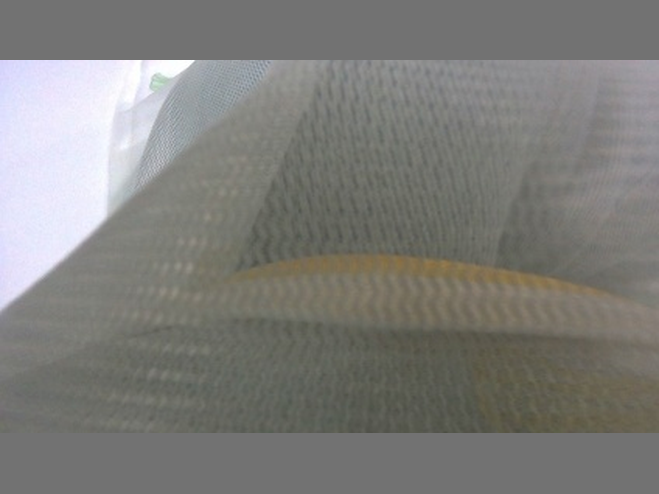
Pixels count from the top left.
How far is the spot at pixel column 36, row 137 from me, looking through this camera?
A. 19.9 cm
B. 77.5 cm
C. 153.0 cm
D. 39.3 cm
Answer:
A
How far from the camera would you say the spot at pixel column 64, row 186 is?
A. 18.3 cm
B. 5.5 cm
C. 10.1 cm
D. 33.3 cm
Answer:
A
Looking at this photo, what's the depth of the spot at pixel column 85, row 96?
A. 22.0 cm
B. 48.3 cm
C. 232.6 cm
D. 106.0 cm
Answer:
A
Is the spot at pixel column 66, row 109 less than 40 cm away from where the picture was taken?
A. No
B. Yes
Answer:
B
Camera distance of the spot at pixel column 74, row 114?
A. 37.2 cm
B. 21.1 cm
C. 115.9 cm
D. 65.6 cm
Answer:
B
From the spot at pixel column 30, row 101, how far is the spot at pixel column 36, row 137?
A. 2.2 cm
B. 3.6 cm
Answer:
B
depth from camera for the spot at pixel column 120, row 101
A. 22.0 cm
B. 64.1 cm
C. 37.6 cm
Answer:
A
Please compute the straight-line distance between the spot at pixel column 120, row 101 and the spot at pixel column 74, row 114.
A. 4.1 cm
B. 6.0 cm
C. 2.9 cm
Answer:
C
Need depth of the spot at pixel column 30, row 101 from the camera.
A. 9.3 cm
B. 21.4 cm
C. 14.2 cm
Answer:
B
